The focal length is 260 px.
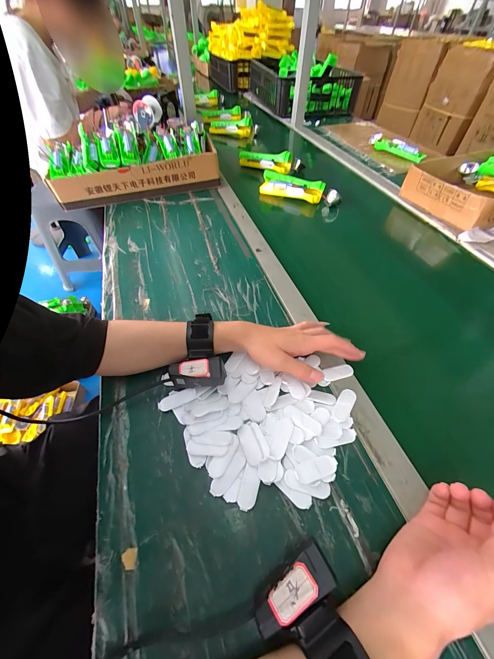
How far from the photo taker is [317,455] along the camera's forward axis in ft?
0.977

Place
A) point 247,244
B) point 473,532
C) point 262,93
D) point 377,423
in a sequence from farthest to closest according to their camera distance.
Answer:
point 262,93 > point 247,244 > point 377,423 > point 473,532

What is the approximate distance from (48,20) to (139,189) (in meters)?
0.891

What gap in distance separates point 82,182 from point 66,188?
0.041m

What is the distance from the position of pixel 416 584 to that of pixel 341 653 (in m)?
0.071

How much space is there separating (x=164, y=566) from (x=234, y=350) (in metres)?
0.234

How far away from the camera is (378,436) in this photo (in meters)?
0.318

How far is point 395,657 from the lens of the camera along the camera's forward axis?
175 millimetres

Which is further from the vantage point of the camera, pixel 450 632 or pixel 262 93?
pixel 262 93

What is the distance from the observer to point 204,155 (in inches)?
26.20

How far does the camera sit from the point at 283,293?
0.480 metres

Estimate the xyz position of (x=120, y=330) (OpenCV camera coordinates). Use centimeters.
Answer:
(-17.0, 0.1, 35.4)

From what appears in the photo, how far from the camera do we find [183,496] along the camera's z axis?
11.13 inches

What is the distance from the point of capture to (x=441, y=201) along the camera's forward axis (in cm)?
60.6

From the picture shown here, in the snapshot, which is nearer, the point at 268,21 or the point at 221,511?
the point at 221,511

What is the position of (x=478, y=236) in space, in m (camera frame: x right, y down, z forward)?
(0.495, -0.198, 0.564)

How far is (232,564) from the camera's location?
0.250m

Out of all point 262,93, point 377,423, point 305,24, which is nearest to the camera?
point 377,423

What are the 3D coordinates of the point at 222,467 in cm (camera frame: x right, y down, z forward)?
(-2.8, 15.5, 29.7)

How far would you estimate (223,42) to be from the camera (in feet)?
4.726

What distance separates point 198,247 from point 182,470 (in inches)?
17.02

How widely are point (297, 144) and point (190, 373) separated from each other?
131.0 centimetres

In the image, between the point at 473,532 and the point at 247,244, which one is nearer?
the point at 473,532
